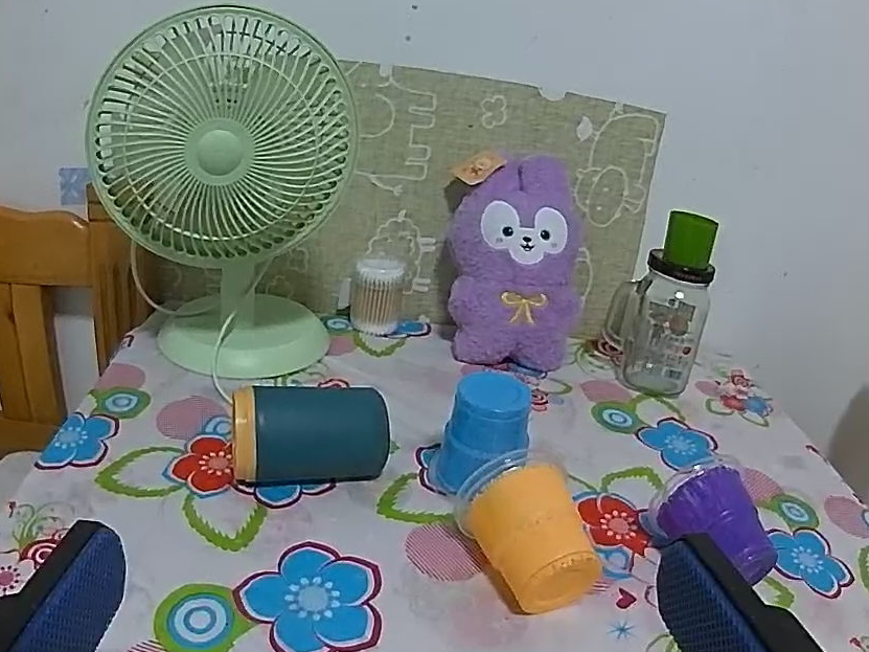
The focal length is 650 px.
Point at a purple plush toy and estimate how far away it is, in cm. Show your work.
Location: (518, 277)
Edge pixels: (452, 265), (575, 265)
Apparent size = 575 − 452 = 123 px
Actual size ≈ 12.8 cm
Depth = focal length × actual size ÷ apparent size = 650 × 12.8 ÷ 123 = 67.6 cm
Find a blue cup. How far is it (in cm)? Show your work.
Location: (483, 431)
Edge pixels: (446, 422), (528, 452)
Apparent size = √((528 − 446)² + (452 − 422)²) = 87 px
Actual size ≈ 6.0 cm
Depth = focal length × actual size ÷ apparent size = 650 × 6.0 ÷ 87 = 44.8 cm
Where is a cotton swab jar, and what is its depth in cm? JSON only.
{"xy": [379, 295], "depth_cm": 68.6}
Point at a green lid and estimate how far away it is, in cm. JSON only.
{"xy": [689, 240], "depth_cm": 57.4}
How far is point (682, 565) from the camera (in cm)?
9.8
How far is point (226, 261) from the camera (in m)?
0.532
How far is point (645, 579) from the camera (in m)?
0.380
